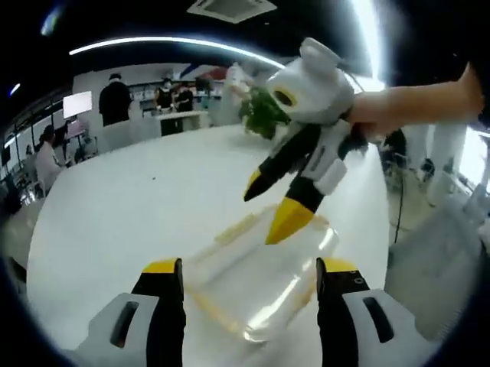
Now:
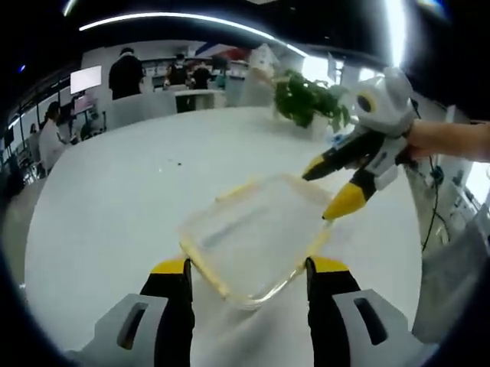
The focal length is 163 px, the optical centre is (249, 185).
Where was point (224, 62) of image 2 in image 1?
[207, 83]
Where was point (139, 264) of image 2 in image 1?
[118, 244]
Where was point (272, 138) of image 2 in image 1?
[238, 152]
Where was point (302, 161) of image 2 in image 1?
hidden
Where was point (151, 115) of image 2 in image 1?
[138, 140]
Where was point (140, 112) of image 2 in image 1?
[128, 137]
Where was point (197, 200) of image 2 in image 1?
[163, 203]
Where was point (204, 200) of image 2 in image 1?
[169, 202]
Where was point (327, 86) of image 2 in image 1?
hidden
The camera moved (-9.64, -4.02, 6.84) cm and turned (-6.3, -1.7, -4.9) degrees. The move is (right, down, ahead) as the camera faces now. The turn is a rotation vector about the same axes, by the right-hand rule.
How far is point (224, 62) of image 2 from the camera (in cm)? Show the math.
Same point in image 1: (207, 83)
Lens distortion: too large to triangulate
Depth by eye ≈ 306.6 cm
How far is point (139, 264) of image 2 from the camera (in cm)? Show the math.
Same point in image 1: (118, 244)
Lens distortion: too large to triangulate
Depth by eye ≈ 16.0 cm
